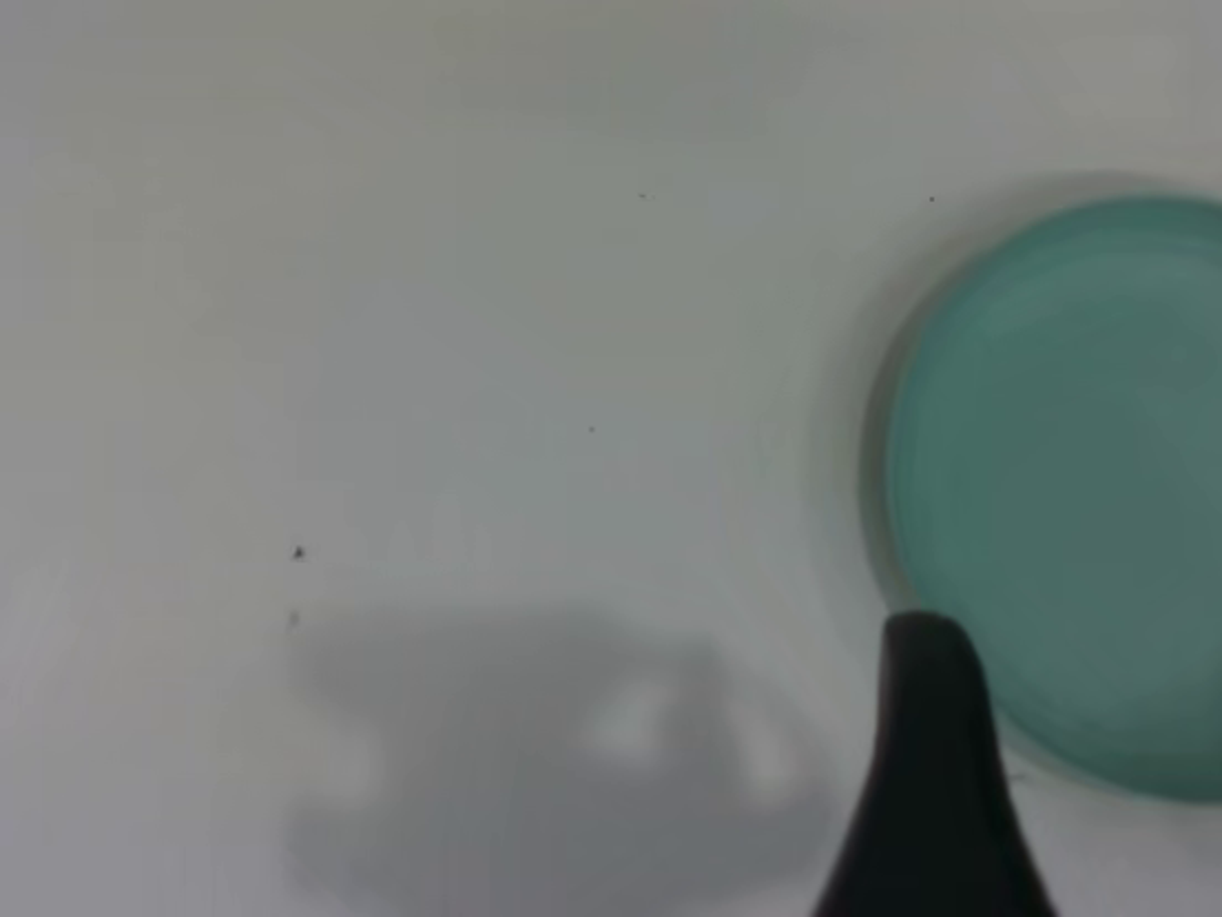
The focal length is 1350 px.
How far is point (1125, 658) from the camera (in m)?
0.450
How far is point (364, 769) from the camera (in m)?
0.416
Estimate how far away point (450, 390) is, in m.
0.445
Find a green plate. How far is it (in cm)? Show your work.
Location: (1154, 450)
Edges: (1151, 196), (1151, 791)
Apparent size = 791 - 196 = 595 px
Actual size ~ 19.9 cm
Distance = focal length * actual size / apparent size = 1350 * 19.9 / 595 = 45.2 cm
